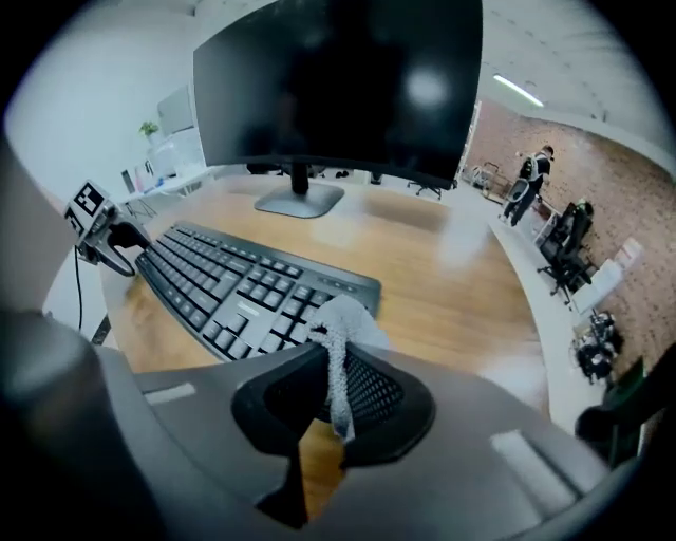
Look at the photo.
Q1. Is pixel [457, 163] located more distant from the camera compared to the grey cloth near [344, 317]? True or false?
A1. True

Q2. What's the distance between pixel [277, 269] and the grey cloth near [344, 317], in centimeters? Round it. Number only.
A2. 11

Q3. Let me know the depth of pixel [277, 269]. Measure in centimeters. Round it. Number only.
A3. 18

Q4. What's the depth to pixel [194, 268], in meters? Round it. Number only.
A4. 0.17

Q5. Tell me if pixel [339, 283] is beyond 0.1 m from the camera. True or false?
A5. True

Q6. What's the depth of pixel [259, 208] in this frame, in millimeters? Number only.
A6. 327

